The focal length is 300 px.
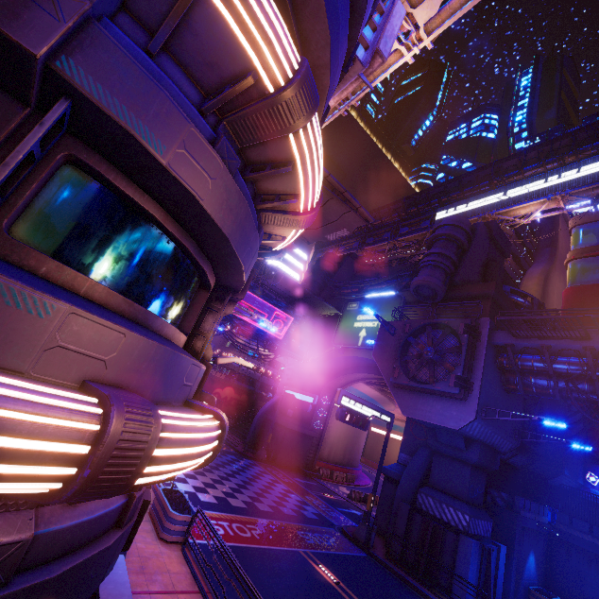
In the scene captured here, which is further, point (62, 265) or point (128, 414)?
point (62, 265)

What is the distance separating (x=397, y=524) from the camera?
16.9 metres

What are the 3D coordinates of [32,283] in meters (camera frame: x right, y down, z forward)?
(-2.24, -0.13, 2.54)

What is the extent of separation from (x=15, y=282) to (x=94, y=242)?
3.87 feet

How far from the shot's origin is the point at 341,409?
17.0m

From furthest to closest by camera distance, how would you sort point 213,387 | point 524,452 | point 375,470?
point 375,470 → point 213,387 → point 524,452

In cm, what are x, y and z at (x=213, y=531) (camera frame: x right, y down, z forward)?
(-258, 692, 900)

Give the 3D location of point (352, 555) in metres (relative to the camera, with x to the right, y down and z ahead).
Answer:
(2.70, 12.97, 15.32)

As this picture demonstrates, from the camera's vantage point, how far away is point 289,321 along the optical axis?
32592mm

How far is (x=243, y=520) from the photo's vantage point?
14438 millimetres

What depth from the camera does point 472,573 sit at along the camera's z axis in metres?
14.0

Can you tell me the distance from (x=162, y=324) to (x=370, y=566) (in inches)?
683

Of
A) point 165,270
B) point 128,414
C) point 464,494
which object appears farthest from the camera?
point 464,494

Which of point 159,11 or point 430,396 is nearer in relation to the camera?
point 159,11

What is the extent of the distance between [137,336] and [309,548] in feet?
51.9

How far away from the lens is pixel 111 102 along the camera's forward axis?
2825 millimetres

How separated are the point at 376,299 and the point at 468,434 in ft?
53.5

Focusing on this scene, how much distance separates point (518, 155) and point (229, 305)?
168ft

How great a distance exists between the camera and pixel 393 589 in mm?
13304

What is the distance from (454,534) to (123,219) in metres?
19.7

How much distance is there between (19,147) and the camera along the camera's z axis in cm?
249

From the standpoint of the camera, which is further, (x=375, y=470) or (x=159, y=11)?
(x=375, y=470)

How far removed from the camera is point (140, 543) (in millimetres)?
9315
